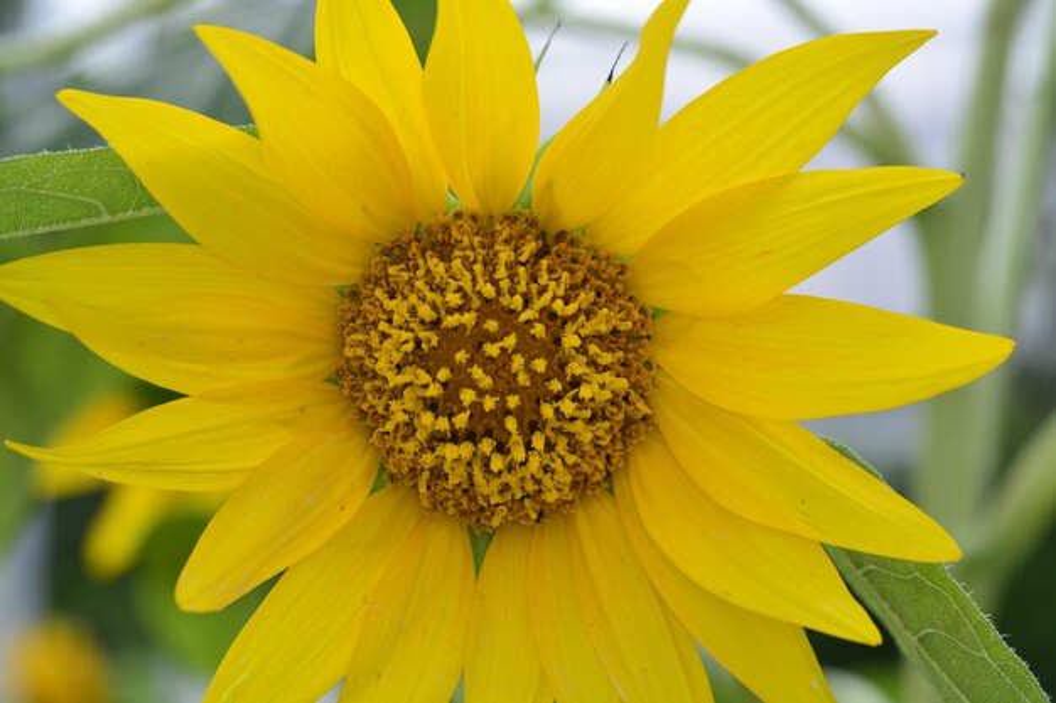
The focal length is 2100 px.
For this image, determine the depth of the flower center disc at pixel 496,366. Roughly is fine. 310 mm
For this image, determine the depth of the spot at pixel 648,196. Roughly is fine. 293 mm
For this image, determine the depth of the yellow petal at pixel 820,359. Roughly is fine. 290 mm
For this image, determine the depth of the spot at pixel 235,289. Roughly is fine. 300 mm
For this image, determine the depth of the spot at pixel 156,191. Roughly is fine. 285 mm
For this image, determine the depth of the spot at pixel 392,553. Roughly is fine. 310 mm
